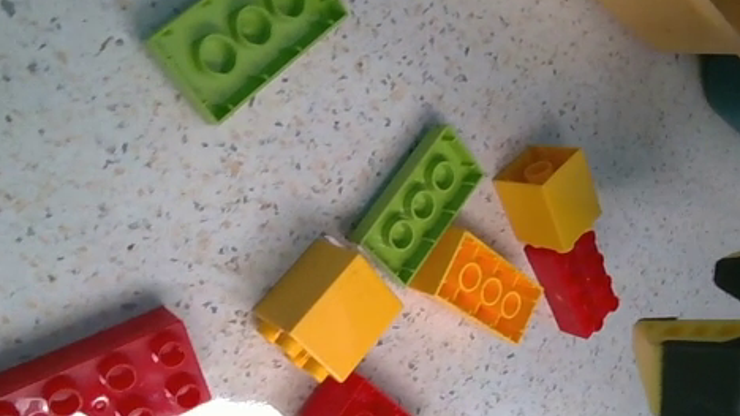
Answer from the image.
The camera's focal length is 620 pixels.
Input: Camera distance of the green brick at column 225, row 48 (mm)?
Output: 197 mm.
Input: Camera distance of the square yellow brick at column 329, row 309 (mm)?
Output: 217 mm.
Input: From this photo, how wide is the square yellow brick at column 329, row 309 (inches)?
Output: 1.7 in.
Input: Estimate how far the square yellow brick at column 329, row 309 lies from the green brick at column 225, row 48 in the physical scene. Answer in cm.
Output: 9.2 cm.
